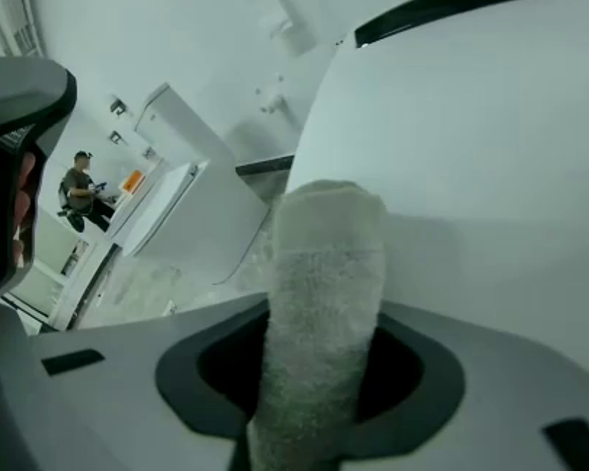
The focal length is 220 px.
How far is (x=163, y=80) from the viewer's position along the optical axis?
0.921 metres

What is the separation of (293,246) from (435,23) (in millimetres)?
283

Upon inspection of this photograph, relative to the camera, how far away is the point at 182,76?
83.9 centimetres

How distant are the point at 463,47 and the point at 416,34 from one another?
7.2cm

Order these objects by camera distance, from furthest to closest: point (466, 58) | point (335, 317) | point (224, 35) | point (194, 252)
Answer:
1. point (194, 252)
2. point (224, 35)
3. point (466, 58)
4. point (335, 317)

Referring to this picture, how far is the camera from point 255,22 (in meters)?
0.482

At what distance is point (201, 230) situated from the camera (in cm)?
82.9

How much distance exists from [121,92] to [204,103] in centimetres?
98.7

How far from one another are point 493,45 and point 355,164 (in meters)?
0.163

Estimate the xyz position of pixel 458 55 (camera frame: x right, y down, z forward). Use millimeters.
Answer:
(140, -147, 118)

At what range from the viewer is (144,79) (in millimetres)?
978

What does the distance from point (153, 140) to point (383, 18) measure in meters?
0.981

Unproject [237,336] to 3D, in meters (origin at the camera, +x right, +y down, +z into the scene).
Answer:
(-0.021, 0.038, 0.080)

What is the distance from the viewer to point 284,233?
0.082 m

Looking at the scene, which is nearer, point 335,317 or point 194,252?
point 335,317

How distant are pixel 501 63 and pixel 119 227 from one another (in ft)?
5.137

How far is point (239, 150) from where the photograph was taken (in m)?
1.224

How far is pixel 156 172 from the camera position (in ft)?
3.897

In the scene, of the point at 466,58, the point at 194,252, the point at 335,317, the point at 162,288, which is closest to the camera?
the point at 335,317

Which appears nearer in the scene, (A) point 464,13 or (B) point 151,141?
(A) point 464,13

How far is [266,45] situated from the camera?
54.9 cm

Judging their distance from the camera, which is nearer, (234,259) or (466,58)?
(466,58)

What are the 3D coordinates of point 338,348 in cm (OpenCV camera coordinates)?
(1.6, 4.3, 8.0)
